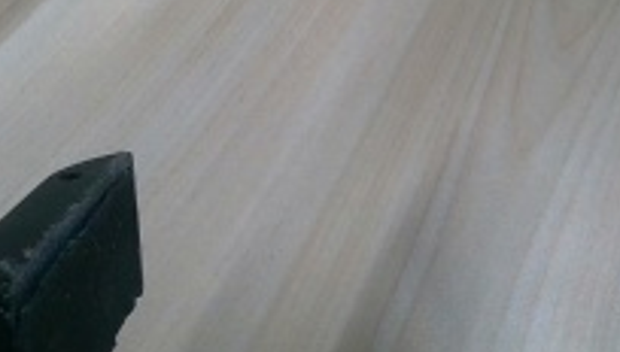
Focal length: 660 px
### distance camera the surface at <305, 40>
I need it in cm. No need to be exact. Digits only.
17

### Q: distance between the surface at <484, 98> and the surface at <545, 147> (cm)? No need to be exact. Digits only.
2

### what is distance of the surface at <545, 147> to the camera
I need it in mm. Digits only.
166

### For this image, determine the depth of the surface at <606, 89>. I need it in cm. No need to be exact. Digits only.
18

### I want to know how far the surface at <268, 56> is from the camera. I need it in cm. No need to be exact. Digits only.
16

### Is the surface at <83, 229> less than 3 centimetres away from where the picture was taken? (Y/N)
N

